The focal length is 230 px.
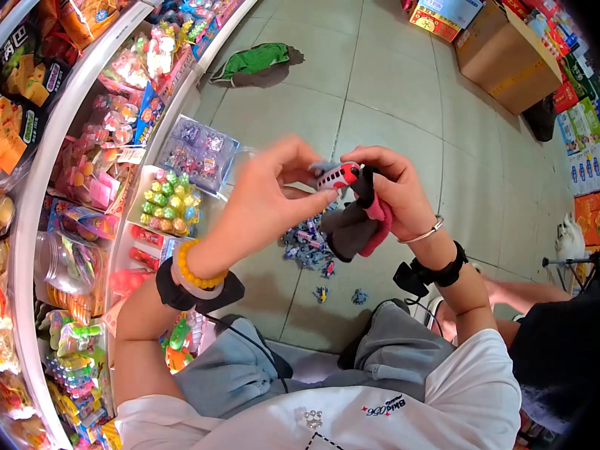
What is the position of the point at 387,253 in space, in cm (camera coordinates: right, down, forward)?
(25.8, 8.6, 64.3)

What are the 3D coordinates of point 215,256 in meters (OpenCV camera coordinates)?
(-0.074, 0.028, 0.191)

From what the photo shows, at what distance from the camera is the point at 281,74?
26.51 inches

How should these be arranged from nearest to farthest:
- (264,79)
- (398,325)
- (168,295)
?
(168,295), (398,325), (264,79)

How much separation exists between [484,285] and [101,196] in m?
0.729

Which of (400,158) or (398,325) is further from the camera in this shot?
(398,325)

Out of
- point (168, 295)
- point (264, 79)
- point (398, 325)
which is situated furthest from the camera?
point (264, 79)

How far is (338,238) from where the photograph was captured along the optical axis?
0.281 metres

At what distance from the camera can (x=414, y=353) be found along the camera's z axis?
0.274m

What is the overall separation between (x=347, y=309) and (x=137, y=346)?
0.541 m

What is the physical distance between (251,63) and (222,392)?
909mm

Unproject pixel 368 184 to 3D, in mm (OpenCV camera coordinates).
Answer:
(60, -35, 191)

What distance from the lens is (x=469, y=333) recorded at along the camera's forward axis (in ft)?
0.760

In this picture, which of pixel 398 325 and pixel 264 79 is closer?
pixel 398 325

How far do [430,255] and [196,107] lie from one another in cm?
78.2

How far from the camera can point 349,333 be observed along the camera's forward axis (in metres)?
0.609

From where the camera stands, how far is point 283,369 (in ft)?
1.919

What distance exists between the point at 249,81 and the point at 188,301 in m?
0.734

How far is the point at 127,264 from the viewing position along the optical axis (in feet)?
1.487

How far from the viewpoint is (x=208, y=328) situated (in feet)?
1.837

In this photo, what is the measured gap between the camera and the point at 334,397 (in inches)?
9.55

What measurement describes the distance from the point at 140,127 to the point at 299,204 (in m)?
0.452
